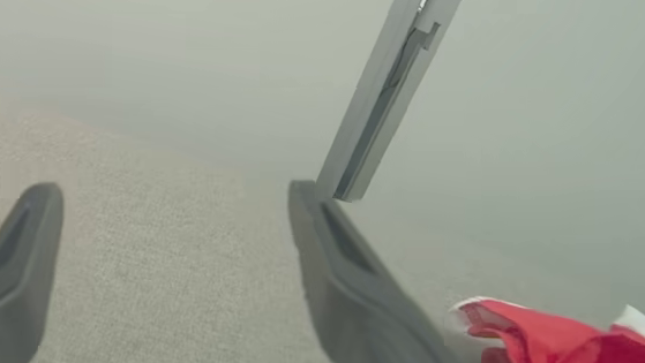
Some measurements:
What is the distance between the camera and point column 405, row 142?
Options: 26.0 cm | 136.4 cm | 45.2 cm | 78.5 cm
78.5 cm

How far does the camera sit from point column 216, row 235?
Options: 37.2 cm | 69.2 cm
37.2 cm

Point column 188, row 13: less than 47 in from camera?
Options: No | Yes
Yes

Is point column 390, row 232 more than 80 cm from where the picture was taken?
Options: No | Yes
No

